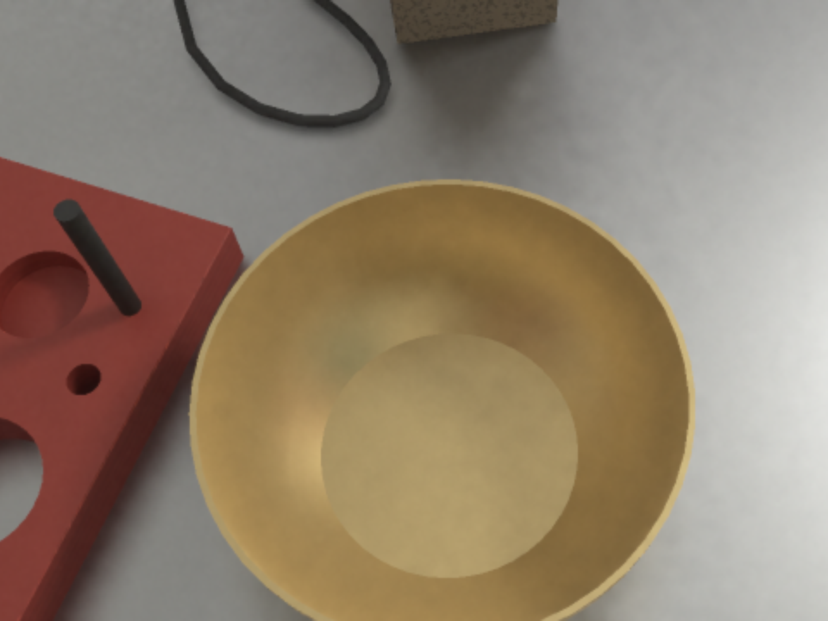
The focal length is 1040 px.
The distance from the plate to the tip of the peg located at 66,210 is 0.052 m.
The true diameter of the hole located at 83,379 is 0.010 m.
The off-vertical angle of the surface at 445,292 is 43 deg.
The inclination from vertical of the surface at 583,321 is 37 deg.
